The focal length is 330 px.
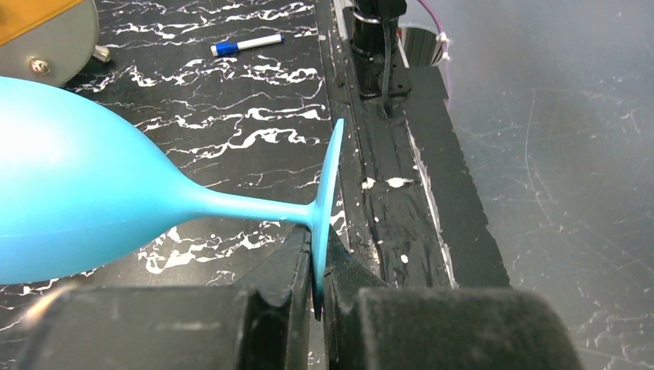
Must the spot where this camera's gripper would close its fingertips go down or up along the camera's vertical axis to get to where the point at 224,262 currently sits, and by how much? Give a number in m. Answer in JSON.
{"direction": "down", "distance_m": 0.060}

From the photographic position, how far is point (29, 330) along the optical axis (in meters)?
0.324

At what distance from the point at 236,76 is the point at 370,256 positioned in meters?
0.322

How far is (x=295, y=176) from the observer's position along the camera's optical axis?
39.3 centimetres

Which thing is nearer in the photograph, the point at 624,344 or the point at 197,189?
the point at 197,189

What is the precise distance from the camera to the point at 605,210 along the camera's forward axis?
350mm

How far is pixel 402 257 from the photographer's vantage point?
0.341 m

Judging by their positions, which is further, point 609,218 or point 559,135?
point 559,135

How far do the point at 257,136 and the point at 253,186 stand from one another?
0.075m

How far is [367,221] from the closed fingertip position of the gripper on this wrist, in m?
0.222

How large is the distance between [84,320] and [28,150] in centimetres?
9.8

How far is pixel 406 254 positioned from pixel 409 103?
0.671 ft

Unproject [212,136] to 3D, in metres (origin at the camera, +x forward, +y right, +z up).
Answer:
(0.430, -0.140, 0.067)

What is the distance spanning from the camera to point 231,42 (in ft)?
1.719

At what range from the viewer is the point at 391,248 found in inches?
13.64

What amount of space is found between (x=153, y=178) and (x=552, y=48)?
56.8cm

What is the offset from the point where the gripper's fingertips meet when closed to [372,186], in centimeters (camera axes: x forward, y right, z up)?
(23.5, 6.2, 1.9)

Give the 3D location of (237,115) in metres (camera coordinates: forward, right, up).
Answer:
(0.446, -0.112, 0.098)

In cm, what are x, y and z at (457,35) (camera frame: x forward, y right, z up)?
(49.9, 20.7, 23.1)

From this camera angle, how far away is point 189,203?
12.5 cm

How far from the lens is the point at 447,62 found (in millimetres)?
470

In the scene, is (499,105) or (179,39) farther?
(179,39)

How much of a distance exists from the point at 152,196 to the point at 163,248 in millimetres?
272

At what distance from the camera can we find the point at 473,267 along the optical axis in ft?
1.071

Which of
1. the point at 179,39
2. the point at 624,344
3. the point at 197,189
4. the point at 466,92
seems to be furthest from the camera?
the point at 179,39

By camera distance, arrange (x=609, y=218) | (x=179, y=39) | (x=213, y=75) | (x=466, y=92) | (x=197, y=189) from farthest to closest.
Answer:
1. (x=179, y=39)
2. (x=213, y=75)
3. (x=466, y=92)
4. (x=609, y=218)
5. (x=197, y=189)

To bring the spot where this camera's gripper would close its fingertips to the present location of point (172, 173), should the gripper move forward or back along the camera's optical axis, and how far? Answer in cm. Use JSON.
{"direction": "back", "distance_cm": 2.4}
